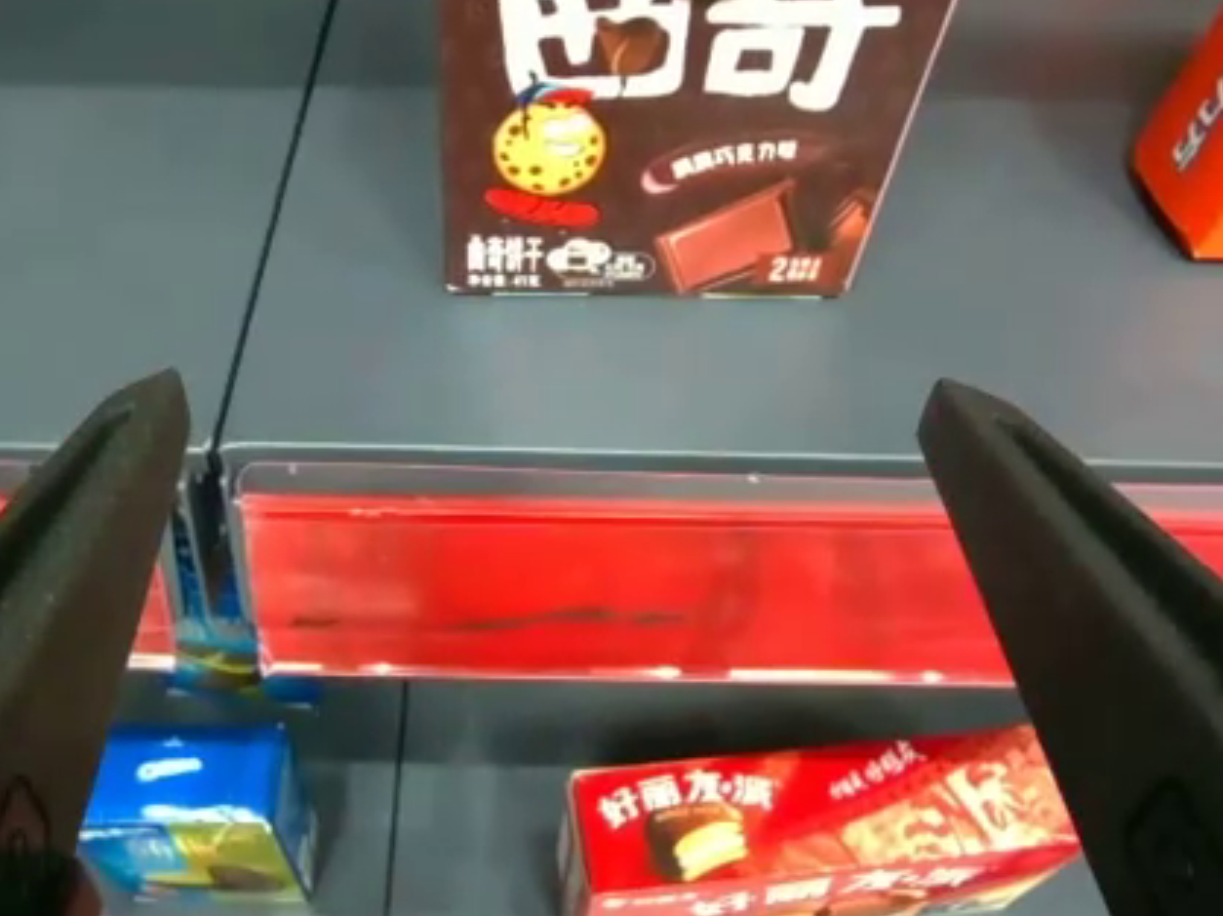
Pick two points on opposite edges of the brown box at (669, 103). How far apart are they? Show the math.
Actual size ~ 9.2 cm
Edge pixels: (443, 103), (917, 103)
Size in pixels = 917 - 443 = 474 px
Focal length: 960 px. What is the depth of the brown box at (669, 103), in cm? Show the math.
Distance from the camera = focal length * actual size / size in pixels = 960 * 9.2 / 474 = 18.6 cm
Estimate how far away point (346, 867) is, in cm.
48.8
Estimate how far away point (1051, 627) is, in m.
0.094
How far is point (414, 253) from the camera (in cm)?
23.0
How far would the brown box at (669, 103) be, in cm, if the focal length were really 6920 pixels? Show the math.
Distance from the camera = focal length * actual size / size in pixels = 6920 * 9.2 / 474 = 134.3 cm
